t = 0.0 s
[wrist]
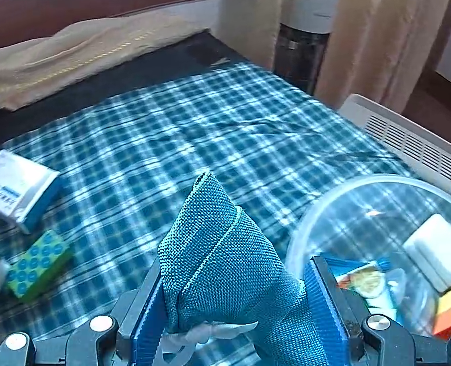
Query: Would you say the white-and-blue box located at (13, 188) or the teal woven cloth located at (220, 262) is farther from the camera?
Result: white-and-blue box
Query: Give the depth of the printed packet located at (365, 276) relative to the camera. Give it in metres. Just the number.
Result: 0.203
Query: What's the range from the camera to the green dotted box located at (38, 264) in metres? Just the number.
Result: 0.204
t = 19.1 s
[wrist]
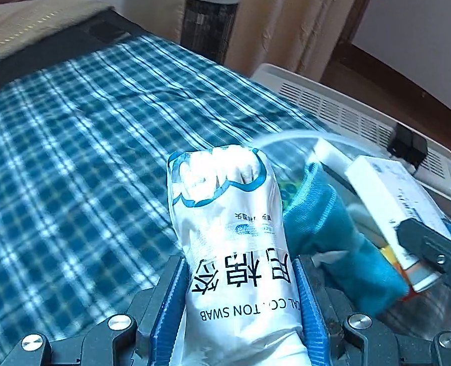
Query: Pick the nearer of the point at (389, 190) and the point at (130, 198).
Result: point at (389, 190)
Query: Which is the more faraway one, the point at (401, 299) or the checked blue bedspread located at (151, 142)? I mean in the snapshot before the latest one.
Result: checked blue bedspread located at (151, 142)
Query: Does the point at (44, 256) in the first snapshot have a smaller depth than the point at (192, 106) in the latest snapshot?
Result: Yes.
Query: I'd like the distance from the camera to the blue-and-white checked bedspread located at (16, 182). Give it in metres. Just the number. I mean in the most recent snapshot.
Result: 0.213
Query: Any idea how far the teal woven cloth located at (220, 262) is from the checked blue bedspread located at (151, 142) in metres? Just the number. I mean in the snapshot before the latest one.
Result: 0.233
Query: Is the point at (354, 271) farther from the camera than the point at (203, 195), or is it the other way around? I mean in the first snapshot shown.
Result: point at (354, 271)
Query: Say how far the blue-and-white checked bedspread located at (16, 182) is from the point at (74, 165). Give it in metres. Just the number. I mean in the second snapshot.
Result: 0.055
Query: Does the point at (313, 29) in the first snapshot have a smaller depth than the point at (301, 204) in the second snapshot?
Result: No.
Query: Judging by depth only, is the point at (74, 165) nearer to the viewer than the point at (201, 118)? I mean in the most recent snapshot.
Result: Yes.
